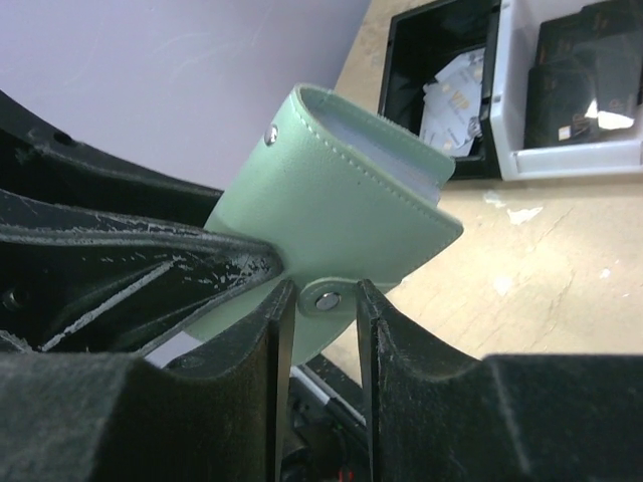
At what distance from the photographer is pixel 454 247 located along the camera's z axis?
1.389 feet

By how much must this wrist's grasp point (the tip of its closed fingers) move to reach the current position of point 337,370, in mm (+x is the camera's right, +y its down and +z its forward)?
(12, 140, 346)

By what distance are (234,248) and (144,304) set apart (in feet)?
0.124

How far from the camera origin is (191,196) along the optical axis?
14.7 centimetres

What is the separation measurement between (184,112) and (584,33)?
440 mm

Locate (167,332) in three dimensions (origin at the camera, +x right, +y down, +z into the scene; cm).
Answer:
(-5.7, 3.0, 13.8)

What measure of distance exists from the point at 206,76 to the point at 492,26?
1.096 feet

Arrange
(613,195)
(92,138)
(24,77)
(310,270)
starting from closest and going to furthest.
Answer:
(310,270) < (613,195) < (24,77) < (92,138)

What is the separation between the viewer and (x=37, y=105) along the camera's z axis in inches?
15.62

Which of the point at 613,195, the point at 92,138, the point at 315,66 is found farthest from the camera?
the point at 315,66

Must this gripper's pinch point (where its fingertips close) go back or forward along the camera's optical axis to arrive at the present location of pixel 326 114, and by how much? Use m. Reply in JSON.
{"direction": "back", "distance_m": 0.020}

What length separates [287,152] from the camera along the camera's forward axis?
0.373ft

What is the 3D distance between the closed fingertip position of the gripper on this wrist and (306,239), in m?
0.025

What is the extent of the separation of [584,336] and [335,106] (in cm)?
32.3

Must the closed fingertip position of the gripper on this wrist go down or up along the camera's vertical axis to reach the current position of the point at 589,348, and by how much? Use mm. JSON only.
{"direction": "down", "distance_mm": 71}

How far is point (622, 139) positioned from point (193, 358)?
0.390m

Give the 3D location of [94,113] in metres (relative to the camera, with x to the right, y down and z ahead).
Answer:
(-0.258, -0.147, 0.432)

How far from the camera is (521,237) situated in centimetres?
38.1

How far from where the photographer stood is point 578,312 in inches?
13.41

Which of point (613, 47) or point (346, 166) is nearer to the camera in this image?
point (346, 166)

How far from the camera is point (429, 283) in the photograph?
1.425ft

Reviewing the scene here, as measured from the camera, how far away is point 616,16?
0.346 metres

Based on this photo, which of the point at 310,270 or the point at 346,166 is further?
the point at 310,270

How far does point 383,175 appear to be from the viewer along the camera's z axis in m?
0.118

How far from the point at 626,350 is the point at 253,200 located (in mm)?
341

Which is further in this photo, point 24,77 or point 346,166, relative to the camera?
point 24,77

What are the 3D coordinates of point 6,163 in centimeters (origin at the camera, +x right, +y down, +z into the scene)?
(-10.6, -2.7, 12.8)
